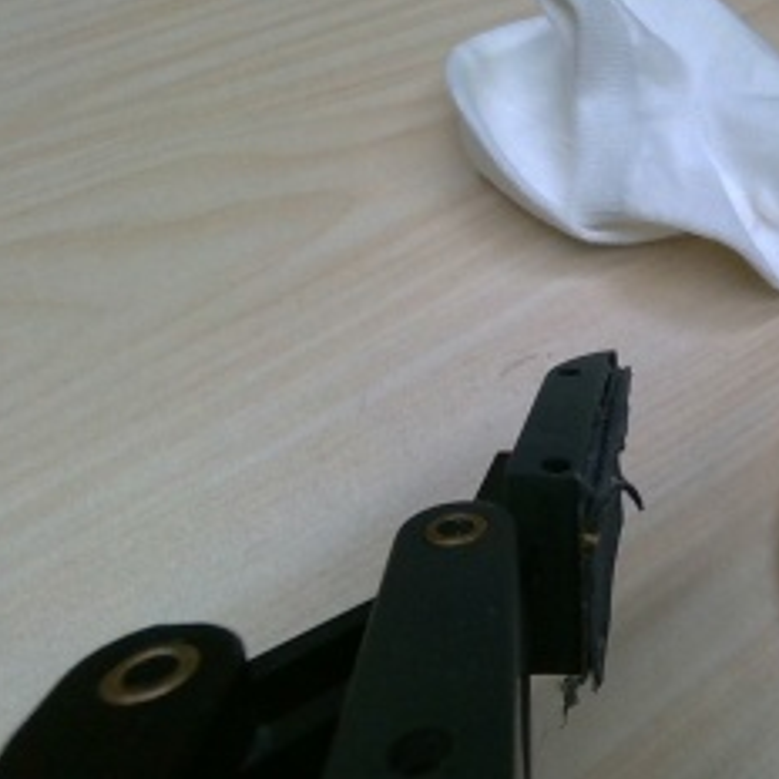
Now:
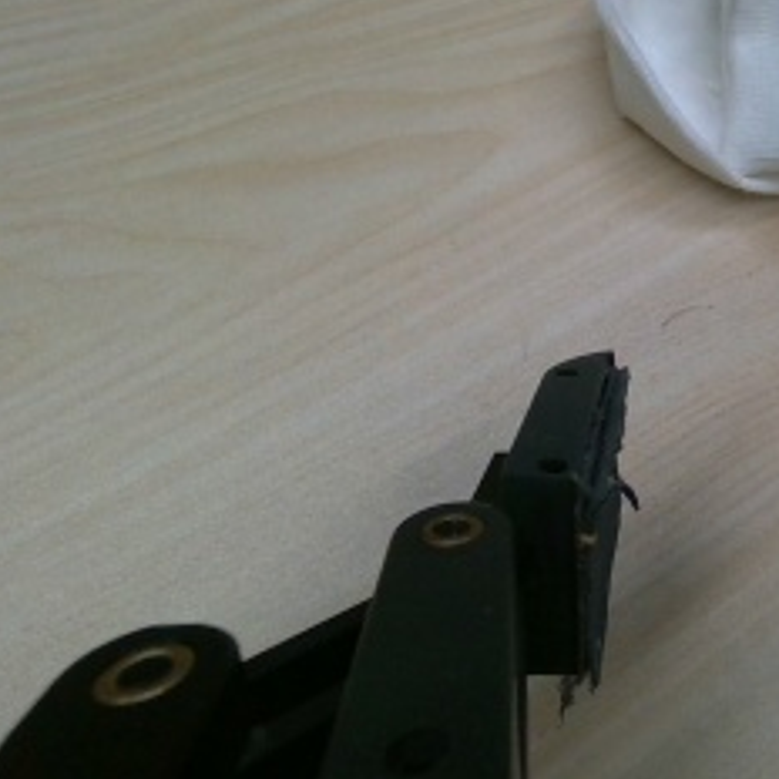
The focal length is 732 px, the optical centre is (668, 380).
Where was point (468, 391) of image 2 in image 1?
[302, 443]
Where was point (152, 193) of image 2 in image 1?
[2, 259]
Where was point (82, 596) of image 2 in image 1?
out of view
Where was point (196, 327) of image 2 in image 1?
[35, 389]
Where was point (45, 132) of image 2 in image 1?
out of view
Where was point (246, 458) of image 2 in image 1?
[74, 515]
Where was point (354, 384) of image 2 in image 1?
[189, 440]
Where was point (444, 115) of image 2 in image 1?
[303, 177]
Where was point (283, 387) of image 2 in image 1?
[118, 445]
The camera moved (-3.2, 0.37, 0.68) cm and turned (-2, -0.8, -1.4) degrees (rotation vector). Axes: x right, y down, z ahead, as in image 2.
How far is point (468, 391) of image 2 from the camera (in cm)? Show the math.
Match in image 1: (302, 443)
Lens distortion: small
With the camera's turn undone = (302, 443) rotated by (2, 0.8, 1.4) degrees = (314, 408)
Parallax in x = 314 − 468 = -154 px
Pixels from centre = 314 − 668 = -354 px
Depth = (focal length × move right − pixels from centre × move ahead) / parallax = (732 × (-3.2) − (-354) × 0.68) / (-154) = (-2342.4 − (-240.72)) / (-154) = -2101.68 / (-154) = 13.6 cm
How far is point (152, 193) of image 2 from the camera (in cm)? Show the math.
Match in image 1: (2, 259)
Lens distortion: too large to triangulate
Depth ≈ 14.2 cm
